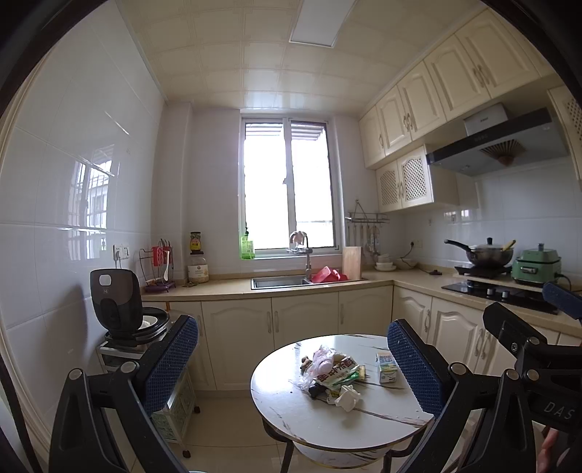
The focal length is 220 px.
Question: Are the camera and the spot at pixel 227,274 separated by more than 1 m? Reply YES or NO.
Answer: YES.

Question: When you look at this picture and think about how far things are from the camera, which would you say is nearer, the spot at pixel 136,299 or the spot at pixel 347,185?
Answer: spot at pixel 136,299

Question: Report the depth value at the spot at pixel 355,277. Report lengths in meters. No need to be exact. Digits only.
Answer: 1.7

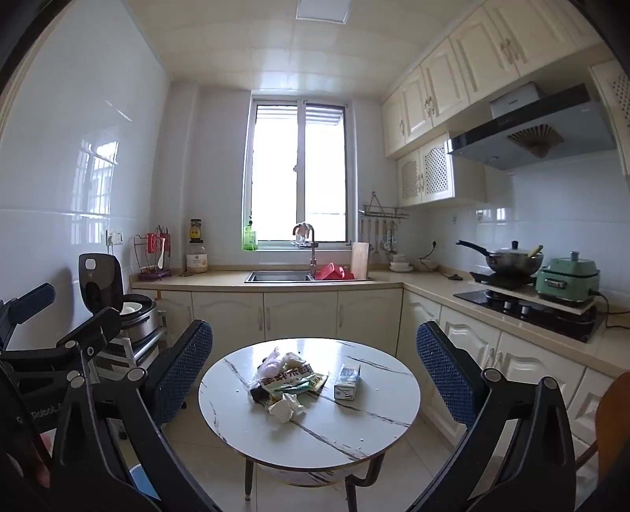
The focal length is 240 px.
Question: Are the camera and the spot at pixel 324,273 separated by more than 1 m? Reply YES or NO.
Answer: YES.

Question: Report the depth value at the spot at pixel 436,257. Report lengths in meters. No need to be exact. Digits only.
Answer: 2.1

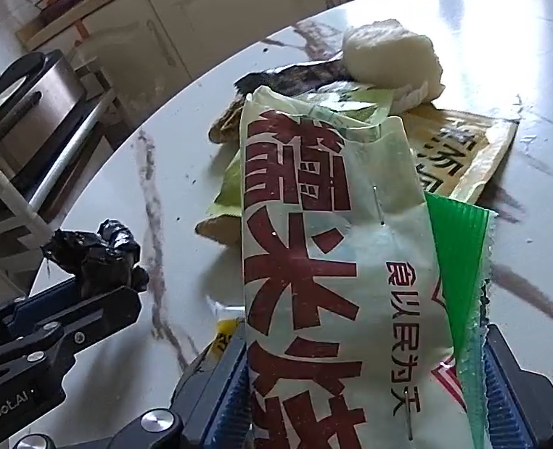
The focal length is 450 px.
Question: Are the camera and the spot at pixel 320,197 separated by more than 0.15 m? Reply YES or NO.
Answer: NO.

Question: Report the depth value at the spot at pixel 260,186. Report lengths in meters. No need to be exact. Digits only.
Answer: 0.1

